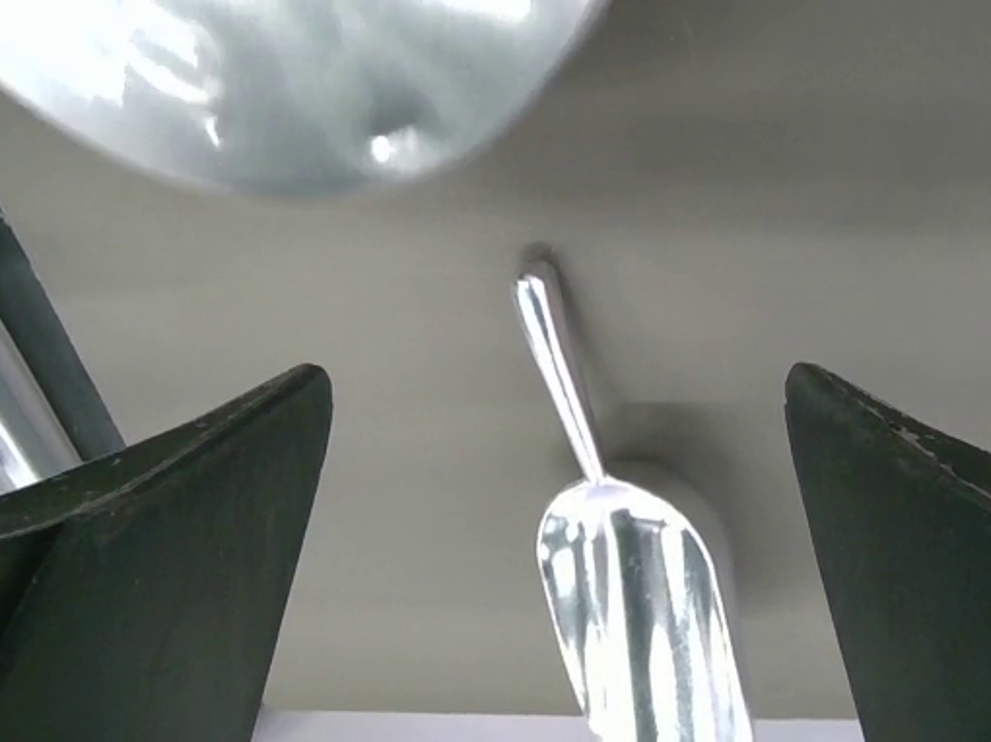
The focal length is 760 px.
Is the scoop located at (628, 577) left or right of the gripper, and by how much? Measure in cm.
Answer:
right: 2.0
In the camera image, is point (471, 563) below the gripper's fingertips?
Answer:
yes
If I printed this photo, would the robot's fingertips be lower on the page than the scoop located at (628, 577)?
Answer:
no
